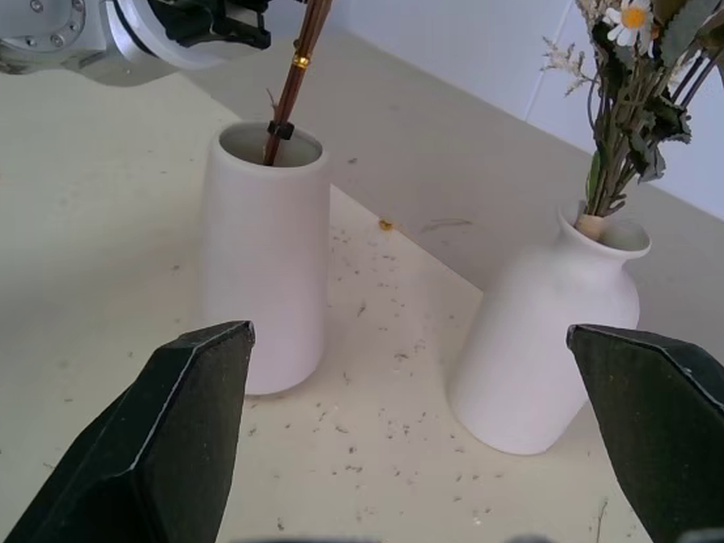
Prompt: i need the depth for point column 211, row 535
[a] 0.08 meters
[b] 0.04 meters
[c] 0.01 meters
[d] 0.02 meters
Response: [a] 0.08 meters

Prompt: Depth check: is point column 272, row 394 in front of point column 673, row 199 from the camera's point of view?
[a] No
[b] Yes
Response: [b] Yes

Prompt: From the camera's point of view, is point column 127, row 436 or point column 487, row 313 farther away?
[a] point column 487, row 313
[b] point column 127, row 436
Response: [a] point column 487, row 313

Prompt: Checking: how far is point column 447, row 67 from my camera right now?
[a] 0.81 meters
[b] 1.17 meters
Response: [a] 0.81 meters

Prompt: Range to point column 204, row 378?
[a] 0.11 meters
[b] 0.08 meters
Response: [b] 0.08 meters

